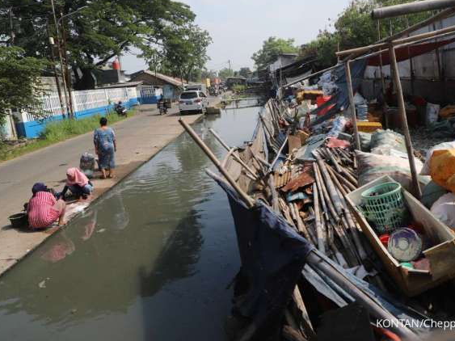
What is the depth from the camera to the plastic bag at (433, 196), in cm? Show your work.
Edge pixels: (423, 204), (442, 186)
Physical span across the line of sight ≈ 27.0 cm
Apparent span = √((442 − 423)² + (204 − 186)²) = 26 px
Focal length ≈ 400 px
Distance from the camera = focal length × physical span / apparent span = 400 × 27.0 / 26 = 415.4 cm
